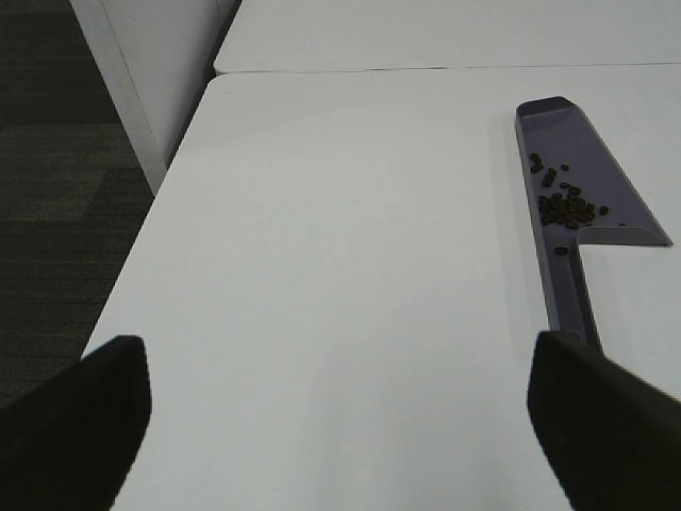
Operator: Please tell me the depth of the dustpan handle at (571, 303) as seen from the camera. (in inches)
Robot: ~16.9 inches
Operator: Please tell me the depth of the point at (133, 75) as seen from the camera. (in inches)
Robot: ~21.6 inches
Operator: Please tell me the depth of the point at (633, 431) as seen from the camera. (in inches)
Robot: ~3.3 inches
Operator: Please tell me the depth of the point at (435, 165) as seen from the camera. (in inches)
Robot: ~22.1 inches
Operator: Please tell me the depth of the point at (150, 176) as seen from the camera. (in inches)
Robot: ~24.8 inches
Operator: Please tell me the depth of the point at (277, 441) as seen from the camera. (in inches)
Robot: ~14.5 inches
